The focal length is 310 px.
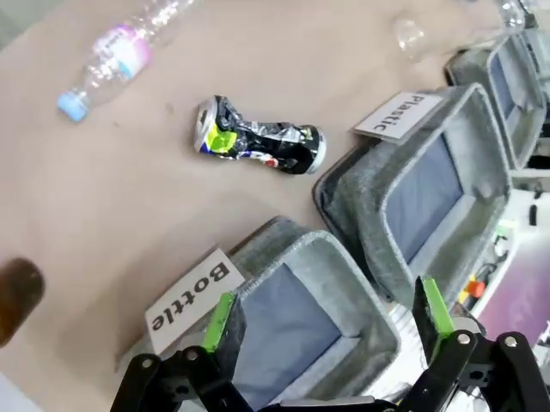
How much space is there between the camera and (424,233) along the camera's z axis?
454 mm

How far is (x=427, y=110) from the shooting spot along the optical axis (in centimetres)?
34.9

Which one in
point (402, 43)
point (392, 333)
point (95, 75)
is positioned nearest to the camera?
point (95, 75)

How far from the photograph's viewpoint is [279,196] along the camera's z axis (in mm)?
365

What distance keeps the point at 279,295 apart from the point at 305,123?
0.697 ft

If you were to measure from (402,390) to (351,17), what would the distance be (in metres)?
0.850

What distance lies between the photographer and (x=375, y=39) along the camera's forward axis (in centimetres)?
40.3

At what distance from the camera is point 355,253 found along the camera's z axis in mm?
386

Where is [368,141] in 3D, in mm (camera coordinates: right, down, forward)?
(123, -92, 394)

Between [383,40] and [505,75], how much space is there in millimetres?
395

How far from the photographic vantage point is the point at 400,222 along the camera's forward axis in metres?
0.433

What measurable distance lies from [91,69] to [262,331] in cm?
34.6

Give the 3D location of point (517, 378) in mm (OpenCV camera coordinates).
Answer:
(74, 51, 63)

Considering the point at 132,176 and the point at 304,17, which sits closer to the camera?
the point at 132,176

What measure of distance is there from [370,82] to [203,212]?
0.292 m

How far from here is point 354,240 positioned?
0.374 meters

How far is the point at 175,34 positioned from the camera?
0.975ft

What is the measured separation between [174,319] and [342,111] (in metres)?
0.320

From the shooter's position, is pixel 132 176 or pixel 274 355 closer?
pixel 132 176

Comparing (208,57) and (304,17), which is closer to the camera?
(208,57)

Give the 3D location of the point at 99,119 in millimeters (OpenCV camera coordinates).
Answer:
(-181, -94, 277)

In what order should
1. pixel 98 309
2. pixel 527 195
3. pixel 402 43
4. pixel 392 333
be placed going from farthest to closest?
1. pixel 527 195
2. pixel 402 43
3. pixel 392 333
4. pixel 98 309

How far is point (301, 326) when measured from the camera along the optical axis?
38.5cm
